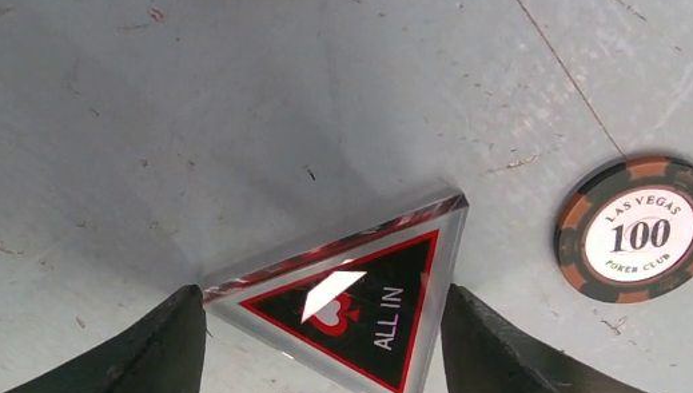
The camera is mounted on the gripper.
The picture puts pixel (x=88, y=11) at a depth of 4.7 inches.
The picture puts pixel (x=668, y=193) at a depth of 5.3 inches.
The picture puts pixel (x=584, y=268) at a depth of 5.7 inches.
